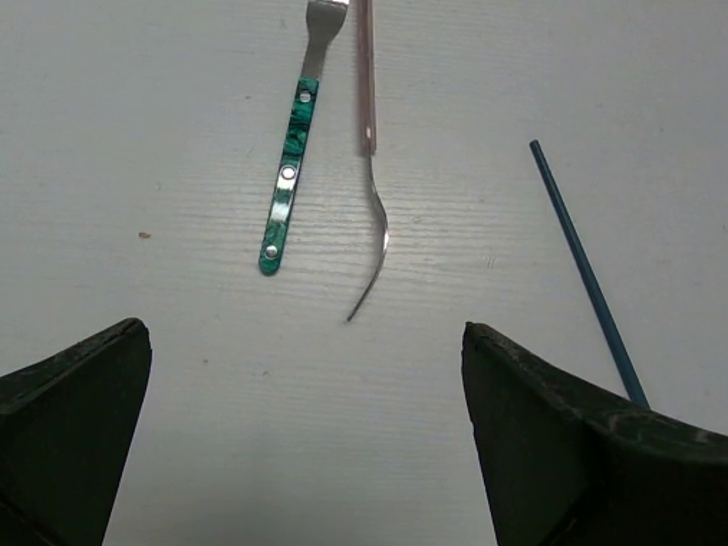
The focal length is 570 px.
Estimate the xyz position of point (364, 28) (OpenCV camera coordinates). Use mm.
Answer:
(0, -149, 342)

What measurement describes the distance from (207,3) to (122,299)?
18.6 centimetres

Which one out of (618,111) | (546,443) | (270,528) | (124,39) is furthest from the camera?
(618,111)

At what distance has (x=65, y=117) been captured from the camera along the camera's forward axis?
31.7cm

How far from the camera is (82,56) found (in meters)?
0.322

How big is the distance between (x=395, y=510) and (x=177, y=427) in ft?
0.417

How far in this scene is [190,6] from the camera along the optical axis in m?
0.333

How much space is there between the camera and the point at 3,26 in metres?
0.320

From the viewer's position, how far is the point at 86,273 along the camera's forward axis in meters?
0.306

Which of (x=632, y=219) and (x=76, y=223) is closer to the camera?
(x=76, y=223)

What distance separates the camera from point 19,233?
12.02 inches

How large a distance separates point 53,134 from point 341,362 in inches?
8.38

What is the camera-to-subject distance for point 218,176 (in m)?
0.322

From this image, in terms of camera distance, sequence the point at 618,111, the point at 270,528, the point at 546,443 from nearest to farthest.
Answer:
the point at 546,443 < the point at 270,528 < the point at 618,111

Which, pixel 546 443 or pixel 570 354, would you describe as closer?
pixel 546 443

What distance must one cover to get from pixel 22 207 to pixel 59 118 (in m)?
0.057

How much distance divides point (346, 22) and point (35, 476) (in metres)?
0.317

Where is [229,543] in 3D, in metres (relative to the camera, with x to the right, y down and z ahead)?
(-0.072, 0.145, 0.296)

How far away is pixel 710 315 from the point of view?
0.342 metres

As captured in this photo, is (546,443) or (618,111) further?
(618,111)

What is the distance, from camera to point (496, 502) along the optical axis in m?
0.121

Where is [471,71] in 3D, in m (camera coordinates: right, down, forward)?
(0.065, -0.123, 0.347)

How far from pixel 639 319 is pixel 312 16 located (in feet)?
0.868
